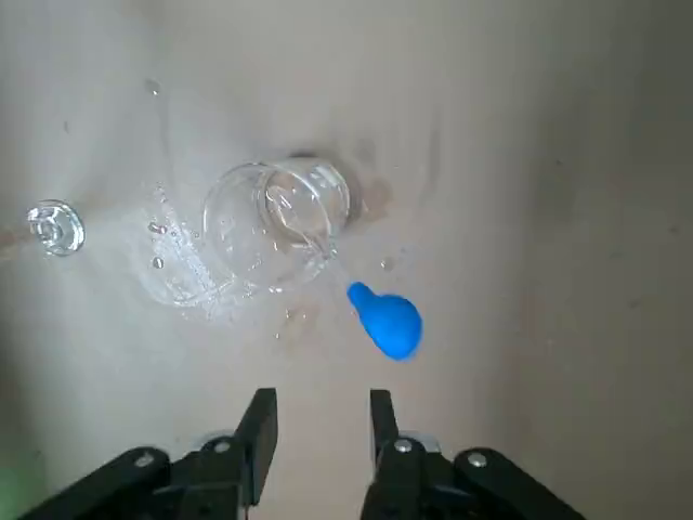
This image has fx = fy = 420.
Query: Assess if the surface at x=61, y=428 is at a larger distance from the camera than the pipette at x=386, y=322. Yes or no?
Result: yes
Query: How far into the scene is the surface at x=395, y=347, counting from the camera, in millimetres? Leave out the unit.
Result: 210
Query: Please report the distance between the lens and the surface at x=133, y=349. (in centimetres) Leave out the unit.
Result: 48.2
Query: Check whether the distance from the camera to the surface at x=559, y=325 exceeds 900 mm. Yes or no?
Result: no
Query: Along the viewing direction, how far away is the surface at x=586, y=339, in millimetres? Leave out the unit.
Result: 408
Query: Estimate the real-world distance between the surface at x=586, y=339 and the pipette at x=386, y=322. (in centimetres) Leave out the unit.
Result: 29.5
